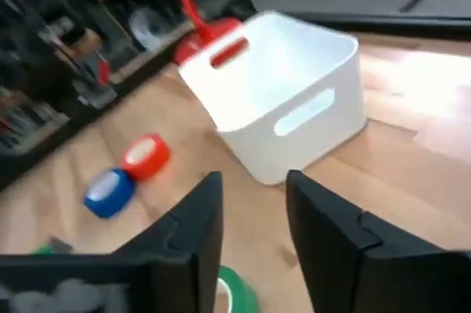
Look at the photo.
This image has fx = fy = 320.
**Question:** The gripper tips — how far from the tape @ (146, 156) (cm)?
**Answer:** Roughly 30.7 cm

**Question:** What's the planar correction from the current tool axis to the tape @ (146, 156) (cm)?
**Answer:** 11.4 cm left, then 10.7 cm down

